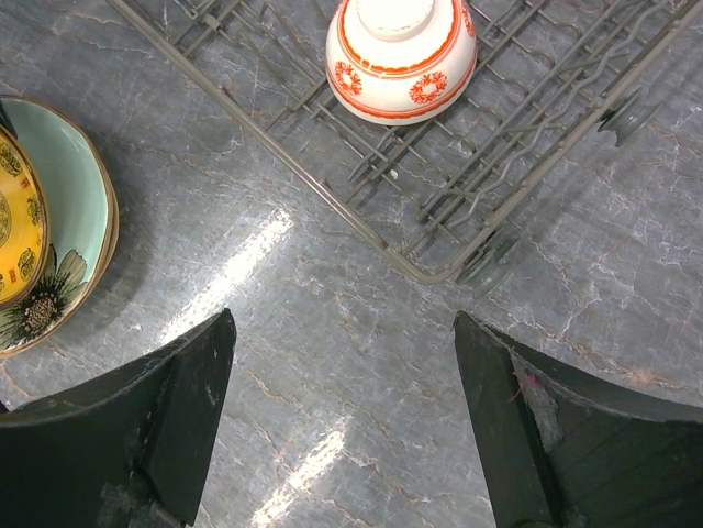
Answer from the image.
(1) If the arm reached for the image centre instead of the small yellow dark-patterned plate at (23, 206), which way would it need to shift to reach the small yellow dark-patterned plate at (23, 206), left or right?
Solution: left
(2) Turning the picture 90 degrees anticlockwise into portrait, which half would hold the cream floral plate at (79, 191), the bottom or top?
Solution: bottom
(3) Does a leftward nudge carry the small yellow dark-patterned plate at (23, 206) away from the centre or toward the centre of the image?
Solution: away from the centre
